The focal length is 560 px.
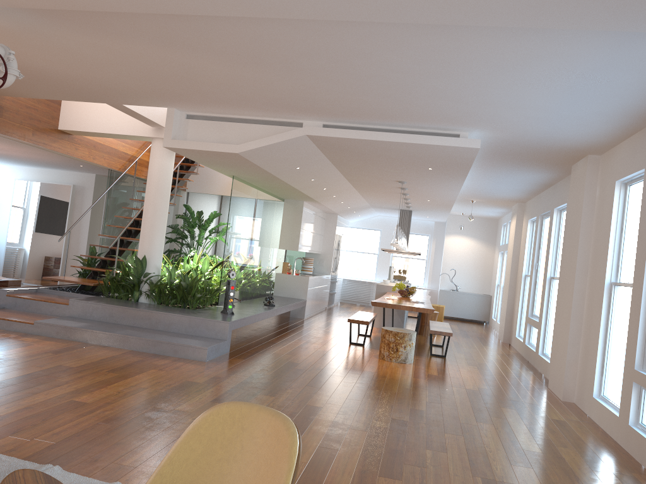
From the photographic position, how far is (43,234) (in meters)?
11.2

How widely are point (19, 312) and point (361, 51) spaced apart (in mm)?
5474

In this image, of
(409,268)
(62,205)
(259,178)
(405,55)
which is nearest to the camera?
(405,55)

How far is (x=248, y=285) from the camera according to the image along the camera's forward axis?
30.7ft

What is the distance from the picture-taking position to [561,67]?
3.73m

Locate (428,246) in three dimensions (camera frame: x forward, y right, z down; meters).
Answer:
(15.55, 2.94, 0.11)

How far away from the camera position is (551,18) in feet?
9.43

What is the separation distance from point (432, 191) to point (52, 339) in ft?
19.7

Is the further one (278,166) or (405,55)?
(278,166)

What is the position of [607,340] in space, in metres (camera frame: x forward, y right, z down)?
(5.41, 2.76, 0.96)

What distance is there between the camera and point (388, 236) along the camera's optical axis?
15641 millimetres

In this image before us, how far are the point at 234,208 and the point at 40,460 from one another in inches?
217

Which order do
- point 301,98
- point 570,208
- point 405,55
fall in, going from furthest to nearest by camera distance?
point 570,208 → point 301,98 → point 405,55

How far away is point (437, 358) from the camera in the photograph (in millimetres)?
7965

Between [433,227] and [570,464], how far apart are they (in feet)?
38.3

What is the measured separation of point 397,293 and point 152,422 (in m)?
7.31

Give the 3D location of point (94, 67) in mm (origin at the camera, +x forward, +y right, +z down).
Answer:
(4991, -2040, -1562)

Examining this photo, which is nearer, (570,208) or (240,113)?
(240,113)

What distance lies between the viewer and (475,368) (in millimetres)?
7453

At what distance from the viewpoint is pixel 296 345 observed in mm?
7638

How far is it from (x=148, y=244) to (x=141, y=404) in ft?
11.7

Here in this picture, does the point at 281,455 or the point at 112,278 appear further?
the point at 112,278

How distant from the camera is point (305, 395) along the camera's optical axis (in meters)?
5.04
